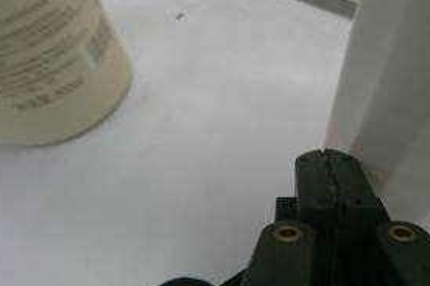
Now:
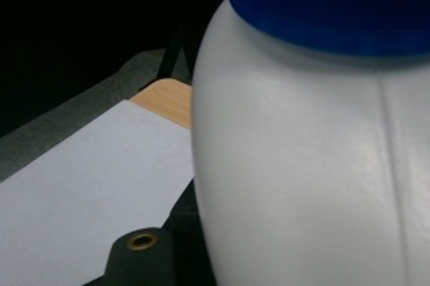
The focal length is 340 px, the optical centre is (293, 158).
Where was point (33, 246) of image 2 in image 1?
out of view
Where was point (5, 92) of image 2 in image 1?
out of view
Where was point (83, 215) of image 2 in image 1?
out of view
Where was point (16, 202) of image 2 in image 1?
out of view
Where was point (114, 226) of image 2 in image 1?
out of view
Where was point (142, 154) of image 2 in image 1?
out of view
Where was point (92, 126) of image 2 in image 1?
out of view
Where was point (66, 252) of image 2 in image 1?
out of view
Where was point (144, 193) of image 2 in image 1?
out of view
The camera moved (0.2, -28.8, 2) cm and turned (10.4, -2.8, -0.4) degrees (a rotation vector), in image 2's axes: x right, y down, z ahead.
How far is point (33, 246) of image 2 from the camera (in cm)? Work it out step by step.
Match in image 1: out of view, so can't triangulate
Depth ≈ 33.8 cm
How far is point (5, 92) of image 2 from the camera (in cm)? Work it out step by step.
Match in image 1: out of view, so can't triangulate
Depth ≈ 118.8 cm
